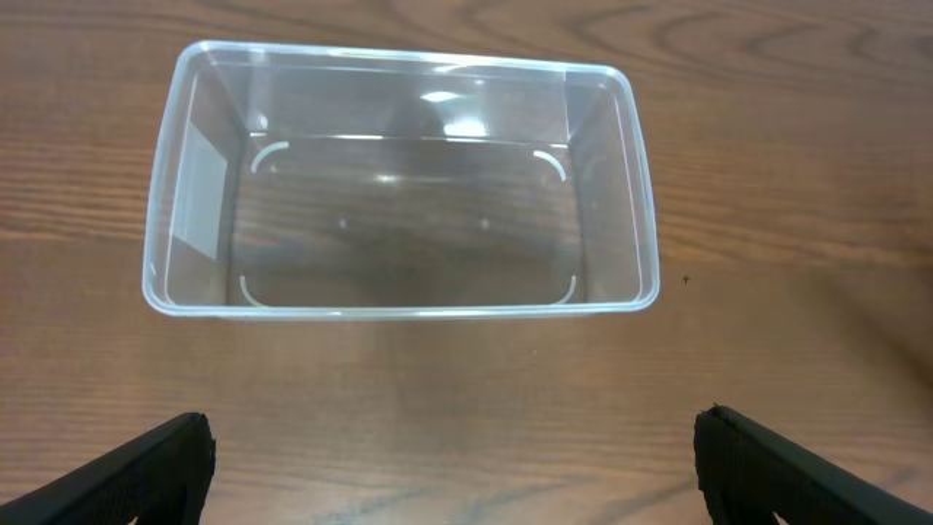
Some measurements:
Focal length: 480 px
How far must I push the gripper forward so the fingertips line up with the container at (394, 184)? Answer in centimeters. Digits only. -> 32.9
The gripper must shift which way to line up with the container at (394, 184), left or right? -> left
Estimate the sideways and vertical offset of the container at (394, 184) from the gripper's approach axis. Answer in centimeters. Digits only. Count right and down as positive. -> -6.6, 4.8
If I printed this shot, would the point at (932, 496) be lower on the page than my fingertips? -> yes
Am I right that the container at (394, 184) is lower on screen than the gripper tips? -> no
